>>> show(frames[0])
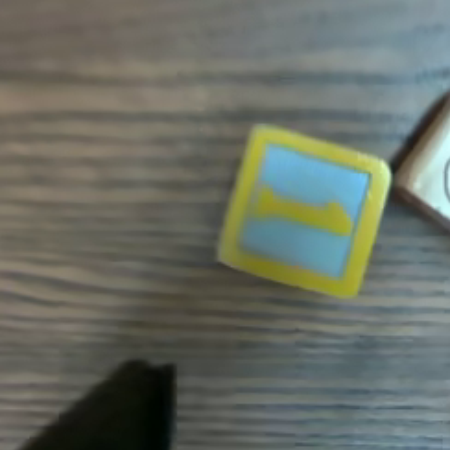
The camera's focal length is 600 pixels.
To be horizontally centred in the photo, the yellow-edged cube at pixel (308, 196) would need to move left.
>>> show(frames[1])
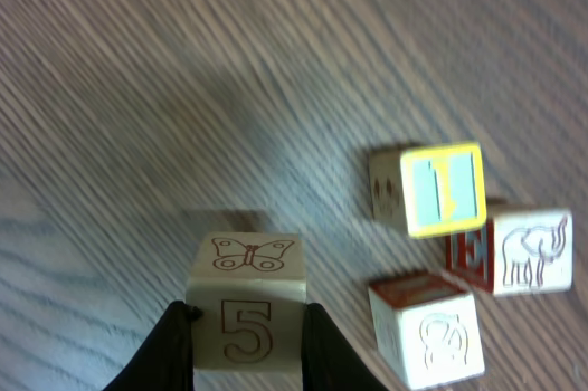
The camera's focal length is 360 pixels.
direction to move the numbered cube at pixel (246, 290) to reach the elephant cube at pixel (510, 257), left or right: right
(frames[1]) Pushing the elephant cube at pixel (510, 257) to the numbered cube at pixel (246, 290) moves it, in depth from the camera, closer
